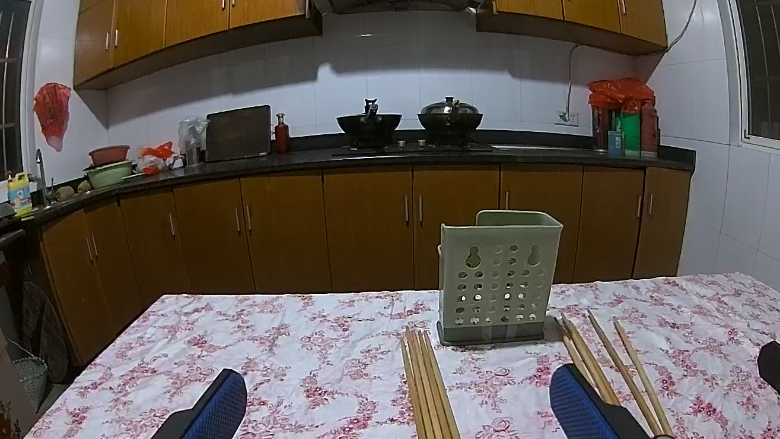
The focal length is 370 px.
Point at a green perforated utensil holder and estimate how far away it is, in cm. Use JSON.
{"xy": [496, 288], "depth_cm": 39.5}
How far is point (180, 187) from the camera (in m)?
1.48
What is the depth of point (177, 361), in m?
0.38
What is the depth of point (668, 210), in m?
1.56
